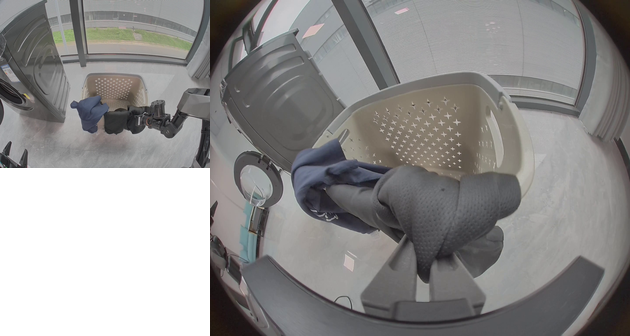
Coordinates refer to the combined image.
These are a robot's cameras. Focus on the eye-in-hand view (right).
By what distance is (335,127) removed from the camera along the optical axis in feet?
0.865

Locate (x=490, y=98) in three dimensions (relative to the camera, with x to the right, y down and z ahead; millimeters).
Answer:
(101, -99, 133)

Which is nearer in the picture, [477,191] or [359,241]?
[477,191]

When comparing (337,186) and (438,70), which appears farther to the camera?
(438,70)

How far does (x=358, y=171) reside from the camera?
20.5 cm

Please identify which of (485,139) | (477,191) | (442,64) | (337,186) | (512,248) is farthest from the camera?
(442,64)

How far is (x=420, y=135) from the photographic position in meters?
0.341

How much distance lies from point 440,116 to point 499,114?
0.575 ft

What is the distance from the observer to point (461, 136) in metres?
0.297

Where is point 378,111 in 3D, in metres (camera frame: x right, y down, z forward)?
(-0.122, -0.162, 0.298)

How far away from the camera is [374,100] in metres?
0.269

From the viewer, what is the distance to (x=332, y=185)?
0.147 metres

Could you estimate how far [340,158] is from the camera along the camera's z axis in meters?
0.201

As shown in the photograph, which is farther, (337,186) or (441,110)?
(441,110)

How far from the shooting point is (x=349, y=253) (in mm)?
377

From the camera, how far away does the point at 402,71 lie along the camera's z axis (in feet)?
2.021

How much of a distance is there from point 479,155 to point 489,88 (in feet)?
0.472

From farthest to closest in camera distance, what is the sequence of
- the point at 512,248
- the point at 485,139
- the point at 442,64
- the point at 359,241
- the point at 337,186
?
the point at 442,64, the point at 359,241, the point at 512,248, the point at 485,139, the point at 337,186

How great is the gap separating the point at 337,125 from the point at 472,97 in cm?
34.7

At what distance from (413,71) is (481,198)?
853mm

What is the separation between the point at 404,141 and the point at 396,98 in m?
0.150

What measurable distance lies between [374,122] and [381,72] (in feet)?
1.458

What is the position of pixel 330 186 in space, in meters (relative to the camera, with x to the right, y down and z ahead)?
(-0.138, 0.029, 0.146)
